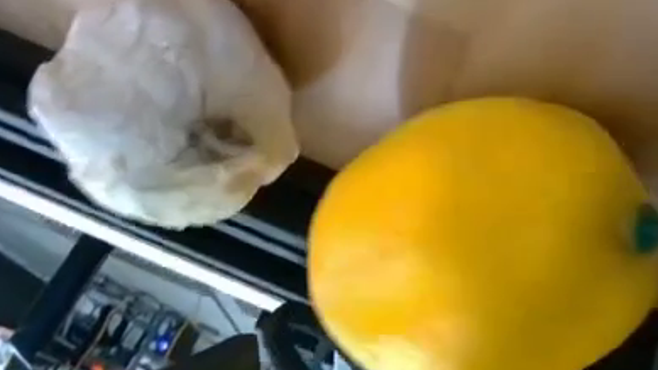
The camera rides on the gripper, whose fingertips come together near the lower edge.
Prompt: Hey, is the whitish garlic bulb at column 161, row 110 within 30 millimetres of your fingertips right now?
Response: no

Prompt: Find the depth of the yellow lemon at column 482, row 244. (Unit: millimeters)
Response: Somewhere near 76 millimetres.

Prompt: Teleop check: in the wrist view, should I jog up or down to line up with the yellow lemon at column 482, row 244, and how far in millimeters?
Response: Move 32 millimetres up.

